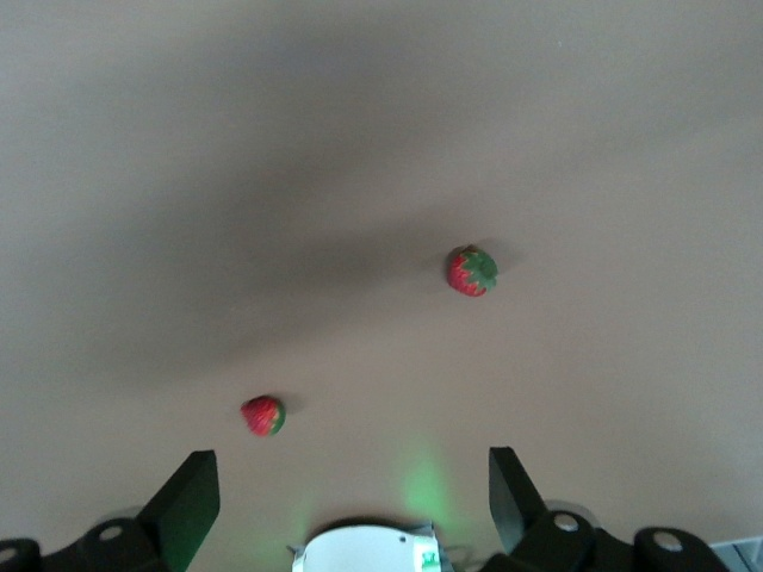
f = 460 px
What would you say the width of the small red strawberry at (472, 271) is? Answer: Just about 1.3 inches.
